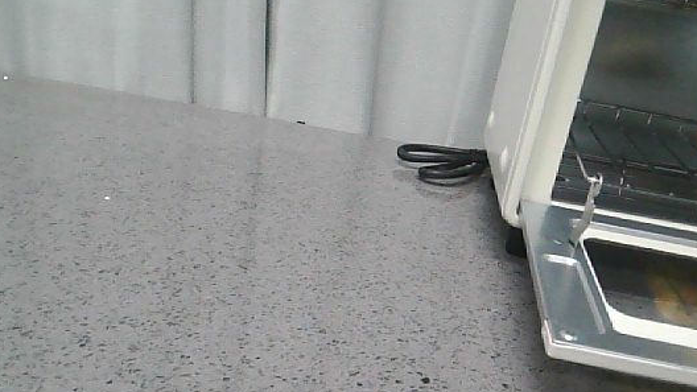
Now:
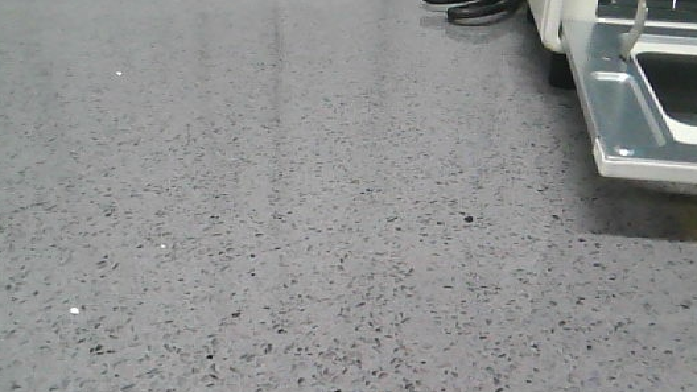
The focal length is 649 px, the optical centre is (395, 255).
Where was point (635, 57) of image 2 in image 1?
[583, 243]
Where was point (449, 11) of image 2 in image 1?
[420, 169]
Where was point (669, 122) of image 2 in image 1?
[610, 310]
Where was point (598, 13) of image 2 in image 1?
[553, 196]
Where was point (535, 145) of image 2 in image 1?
[490, 311]
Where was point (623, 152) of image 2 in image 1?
[568, 337]
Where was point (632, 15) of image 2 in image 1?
[583, 202]
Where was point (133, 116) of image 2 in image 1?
[117, 244]
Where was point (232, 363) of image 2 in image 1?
out of view
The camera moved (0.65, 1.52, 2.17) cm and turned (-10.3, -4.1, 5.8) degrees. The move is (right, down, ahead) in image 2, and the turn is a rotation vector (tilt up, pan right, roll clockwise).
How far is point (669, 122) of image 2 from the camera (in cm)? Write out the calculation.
Match in image 1: (610, 310)
Lens distortion: small
Corrected for the turn = (610, 310) rotated by (10.3, 4.1, -5.8) degrees = (663, 168)
Parallax in y = 168 − 122 = 46 px
Pixels from centre = 168 − 255 = -87 px
Depth = (focal length × move down − pixels from centre × move ahead) / parallax = (649 × 1.52 − (-87) × 2.17) / 46 = (986.48 − (-188.79)) / 46 = 1175.27 / 46 = 25.5 cm
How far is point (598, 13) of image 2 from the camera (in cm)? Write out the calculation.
Match in image 1: (553, 196)
Lens distortion: small
Corrected for the turn = (553, 196) rotated by (10.3, 4.1, -5.8) degrees = (597, 53)
Parallax in y = 53 − 13 = 40 px
Pixels from centre = 53 − 255 = -202 px
Depth = (focal length × move down − pixels from centre × move ahead) / parallax = (649 × 1.52 − (-202) × 2.17) / 40 = (986.48 − (-438.34)) / 40 = 1424.82 / 40 = 35.6 cm
